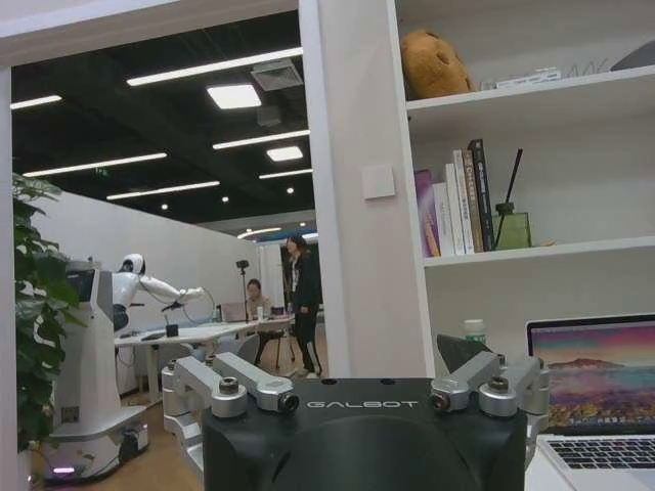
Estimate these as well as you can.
(1) In the actual world, the laptop @ [599, 393] is how far from the point at [323, 131]?
Solution: approximately 0.89 m
(2) The point at [77, 161] further away than the laptop @ [599, 393]?
Solution: yes
(3) Nearer to camera: the point at [621, 473], or the point at [323, 131]?
Solution: the point at [621, 473]
